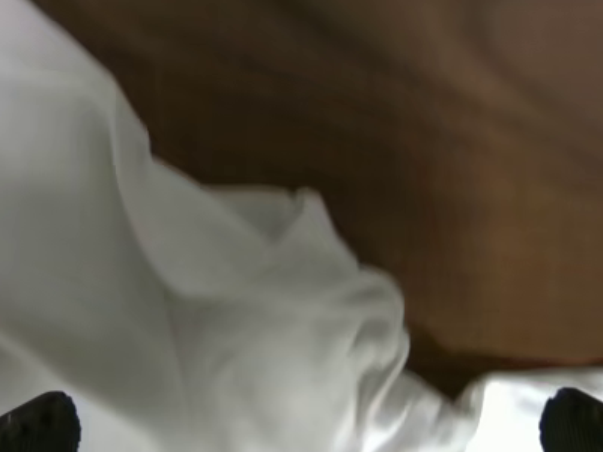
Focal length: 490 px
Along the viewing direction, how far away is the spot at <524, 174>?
18.1 cm

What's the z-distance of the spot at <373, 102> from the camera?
16.0 cm

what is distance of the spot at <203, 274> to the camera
13.0 cm

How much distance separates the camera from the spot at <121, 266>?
12.4 cm

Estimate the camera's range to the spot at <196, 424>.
12.7 cm

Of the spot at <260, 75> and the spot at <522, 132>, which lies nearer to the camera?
the spot at <260, 75>

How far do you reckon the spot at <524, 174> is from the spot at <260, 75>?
10.4 cm

